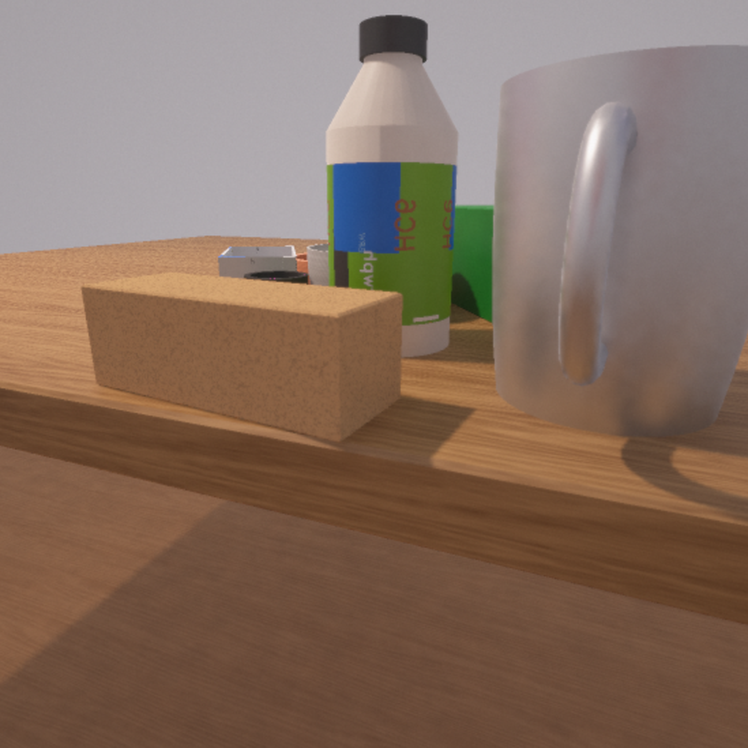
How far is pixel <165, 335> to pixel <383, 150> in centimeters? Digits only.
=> 11.5
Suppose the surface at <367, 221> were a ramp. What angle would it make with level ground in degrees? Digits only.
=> 90
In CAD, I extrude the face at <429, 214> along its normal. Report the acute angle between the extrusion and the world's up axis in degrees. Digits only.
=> 90
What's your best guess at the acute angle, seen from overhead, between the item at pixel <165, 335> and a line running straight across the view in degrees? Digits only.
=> 28
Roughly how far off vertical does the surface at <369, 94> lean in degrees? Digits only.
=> 32
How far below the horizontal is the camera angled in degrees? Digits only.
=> 18
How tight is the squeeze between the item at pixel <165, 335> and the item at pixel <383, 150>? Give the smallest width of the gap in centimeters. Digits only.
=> 4.4
